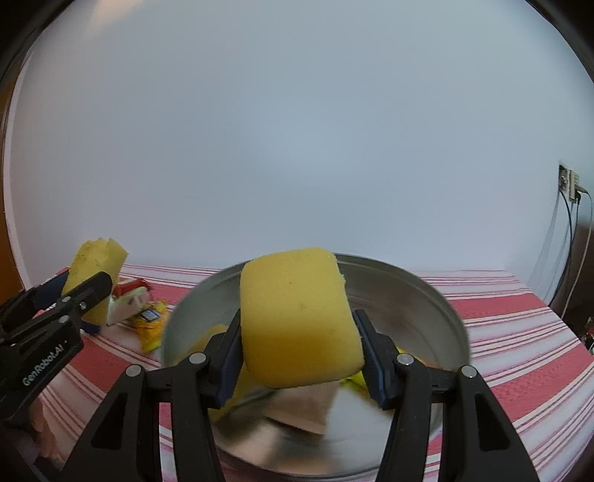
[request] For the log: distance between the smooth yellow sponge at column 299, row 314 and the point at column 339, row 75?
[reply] roughly 39.2 centimetres
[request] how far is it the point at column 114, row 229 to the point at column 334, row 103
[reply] roughly 59.4 centimetres
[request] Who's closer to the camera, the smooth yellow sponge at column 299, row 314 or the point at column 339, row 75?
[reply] the smooth yellow sponge at column 299, row 314
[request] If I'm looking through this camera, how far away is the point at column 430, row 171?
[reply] roughly 35.1 centimetres
